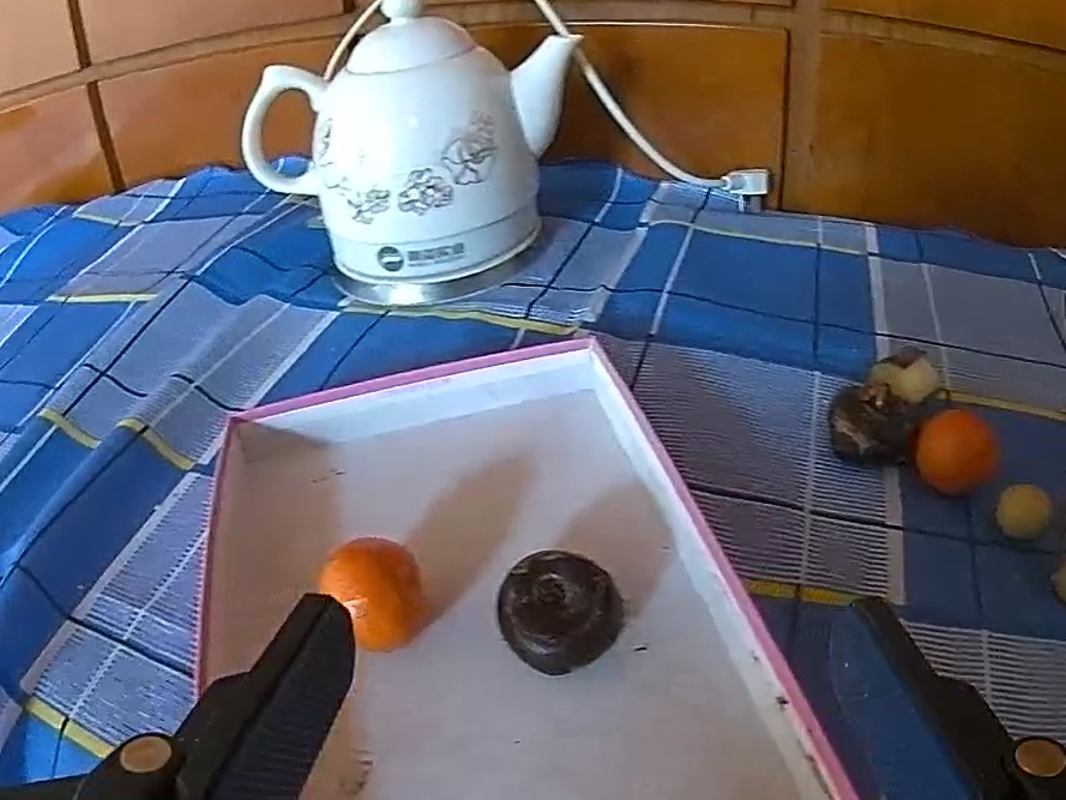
If a tracker's offset is estimated x minus true x (rightward positive), and it put the estimate on the small orange located at (x=372, y=575) when the truth was the dark round fruit located at (x=559, y=607), is the offset positive or negative?
negative
If you stood in front of the camera looking at it, would the small orange located at (x=372, y=575) be on your left?
no
If you crop this photo from the top edge downward, is the dark round fruit located at (x=559, y=607) the last of the two to be cut away, compared with the white kettle?
yes
Suppose the dark round fruit located at (x=559, y=607) and the white kettle traded spots. Would the dark round fruit located at (x=559, y=607) then be nearer the camera than the white kettle?
no
Using the usual image convention with the origin at the top-left corner, which has a greater row index: the dark round fruit located at (x=559, y=607) or the white kettle?
the dark round fruit
